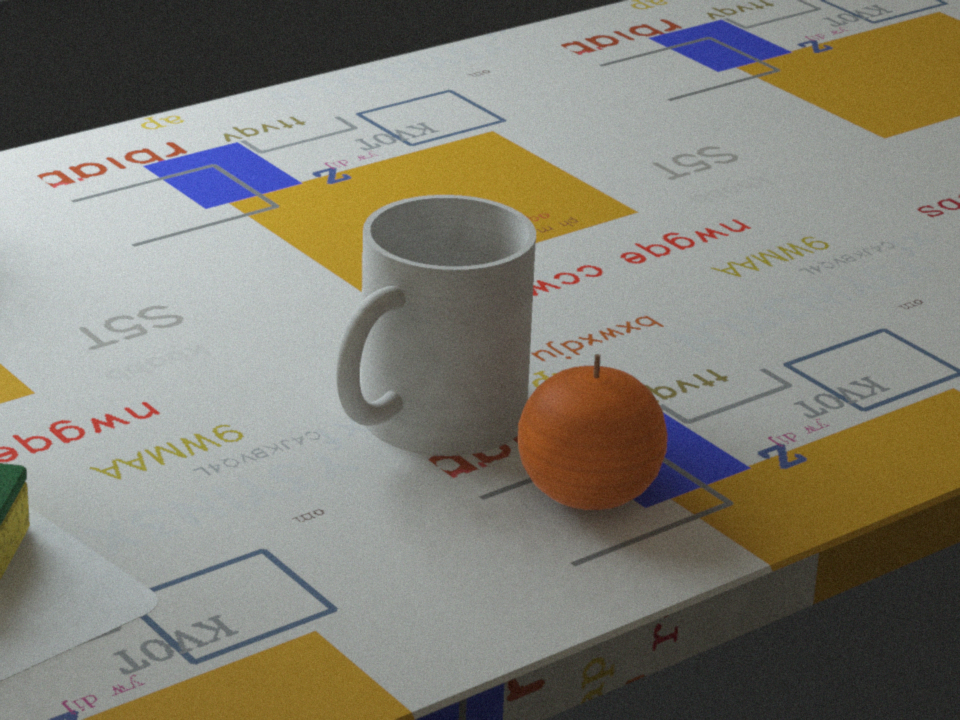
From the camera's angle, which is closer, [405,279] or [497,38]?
[405,279]

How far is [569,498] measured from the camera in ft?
3.48

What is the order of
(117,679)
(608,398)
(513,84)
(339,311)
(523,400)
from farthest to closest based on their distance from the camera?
1. (513,84)
2. (339,311)
3. (523,400)
4. (608,398)
5. (117,679)

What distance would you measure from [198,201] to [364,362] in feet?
0.81

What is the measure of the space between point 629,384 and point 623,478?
0.130 feet

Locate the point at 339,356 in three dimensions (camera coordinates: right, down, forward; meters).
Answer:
(-0.058, -0.001, 1.070)

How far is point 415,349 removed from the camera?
109.4 cm

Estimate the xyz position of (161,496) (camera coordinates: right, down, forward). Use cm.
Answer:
(-13.3, 5.7, 107.9)

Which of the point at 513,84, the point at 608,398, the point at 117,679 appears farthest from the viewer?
the point at 513,84

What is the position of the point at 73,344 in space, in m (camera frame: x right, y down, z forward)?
(-0.188, -0.007, 1.194)

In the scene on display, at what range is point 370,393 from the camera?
1.12m

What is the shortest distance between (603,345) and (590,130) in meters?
0.25

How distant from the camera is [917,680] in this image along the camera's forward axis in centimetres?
235.5

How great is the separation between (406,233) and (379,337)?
5.8 centimetres

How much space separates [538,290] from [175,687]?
0.36 m

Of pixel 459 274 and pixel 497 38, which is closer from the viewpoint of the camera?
pixel 459 274

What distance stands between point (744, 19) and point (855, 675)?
3.048 feet

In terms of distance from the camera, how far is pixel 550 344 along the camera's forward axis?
3.969 feet

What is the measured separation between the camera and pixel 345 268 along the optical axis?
1273 millimetres

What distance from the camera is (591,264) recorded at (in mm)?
1286

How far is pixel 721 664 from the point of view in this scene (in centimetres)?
236.6

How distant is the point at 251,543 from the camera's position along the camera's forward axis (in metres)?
1.05

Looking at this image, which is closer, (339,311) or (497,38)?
(339,311)
